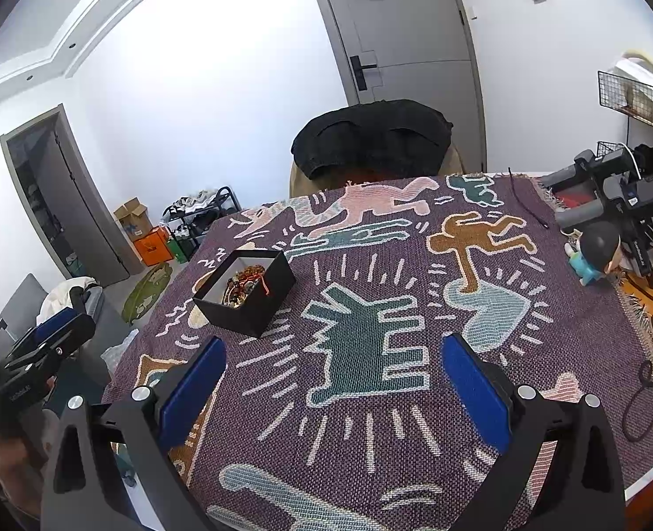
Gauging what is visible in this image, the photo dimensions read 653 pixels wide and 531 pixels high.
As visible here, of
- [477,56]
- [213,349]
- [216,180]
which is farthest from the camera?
[216,180]

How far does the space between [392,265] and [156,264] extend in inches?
112.10

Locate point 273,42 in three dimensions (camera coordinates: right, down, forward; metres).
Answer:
(-0.353, -1.430, 1.287)

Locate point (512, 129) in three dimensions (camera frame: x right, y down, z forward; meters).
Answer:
(1.013, -0.737, 1.081)

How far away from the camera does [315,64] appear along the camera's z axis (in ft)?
4.515

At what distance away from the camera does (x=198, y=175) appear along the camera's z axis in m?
1.969

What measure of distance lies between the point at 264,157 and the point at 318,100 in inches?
22.77

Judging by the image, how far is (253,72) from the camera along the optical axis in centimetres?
143.2

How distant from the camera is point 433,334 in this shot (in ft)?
0.940

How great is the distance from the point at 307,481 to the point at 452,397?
6.36 inches

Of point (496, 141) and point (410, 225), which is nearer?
point (410, 225)

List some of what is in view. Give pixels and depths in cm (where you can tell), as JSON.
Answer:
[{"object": "black cord", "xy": [521, 204]}, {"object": "cloth", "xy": [420, 330], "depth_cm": 29.7}, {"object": "beads", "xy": [244, 281], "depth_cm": 39.9}, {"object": "small figurine", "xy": [594, 251]}]

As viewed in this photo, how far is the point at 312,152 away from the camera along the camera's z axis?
2.424 feet

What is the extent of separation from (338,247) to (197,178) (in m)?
1.989

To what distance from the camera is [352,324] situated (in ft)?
1.093

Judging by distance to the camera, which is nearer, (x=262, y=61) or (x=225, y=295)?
(x=225, y=295)

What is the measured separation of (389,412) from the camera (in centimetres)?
23.2

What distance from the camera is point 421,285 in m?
0.350
